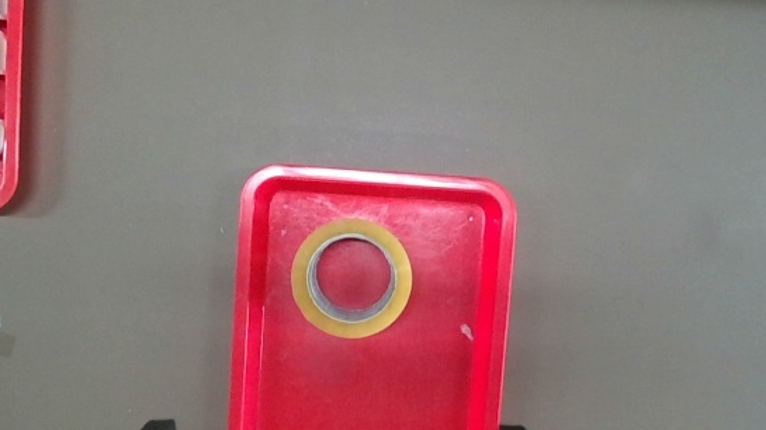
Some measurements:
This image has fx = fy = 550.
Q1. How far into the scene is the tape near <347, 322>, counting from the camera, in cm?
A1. Maybe 50.4 centimeters.

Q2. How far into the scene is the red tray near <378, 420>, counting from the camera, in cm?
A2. Maybe 55.9 centimeters.

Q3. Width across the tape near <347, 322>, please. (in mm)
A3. About 112 millimeters.

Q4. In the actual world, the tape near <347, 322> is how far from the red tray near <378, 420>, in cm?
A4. ~12.7 centimeters

